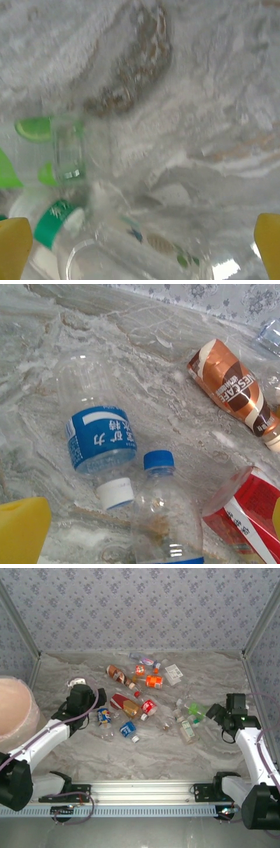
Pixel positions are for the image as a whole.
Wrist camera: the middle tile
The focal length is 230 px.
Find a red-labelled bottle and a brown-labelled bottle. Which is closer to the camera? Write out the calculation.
Red-labelled bottle: pixel (248, 514), depth ≈ 19.0 cm
Brown-labelled bottle: pixel (234, 389), depth ≈ 27.9 cm
Compare the depths: 19.0 < 27.9
Closer: red-labelled bottle
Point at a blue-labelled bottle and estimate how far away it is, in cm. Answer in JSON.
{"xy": [101, 438], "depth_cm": 19.9}
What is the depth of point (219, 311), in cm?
44.8
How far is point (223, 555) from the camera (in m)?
0.233
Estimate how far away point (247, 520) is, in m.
0.190
